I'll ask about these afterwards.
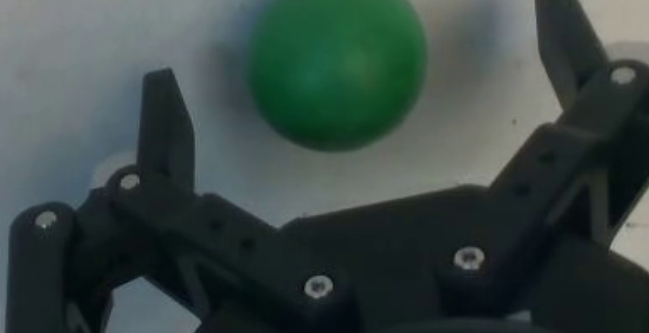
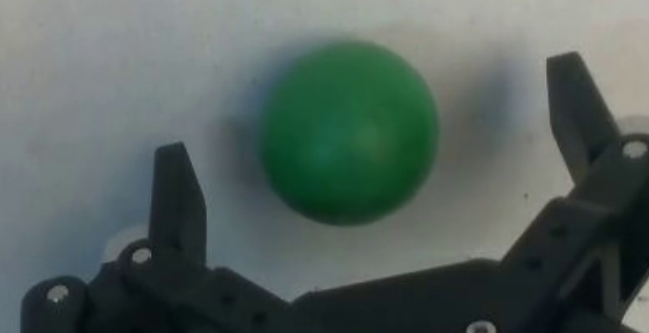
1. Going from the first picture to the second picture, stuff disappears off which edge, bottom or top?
bottom
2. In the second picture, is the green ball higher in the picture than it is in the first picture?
no
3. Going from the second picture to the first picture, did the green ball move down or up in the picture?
up
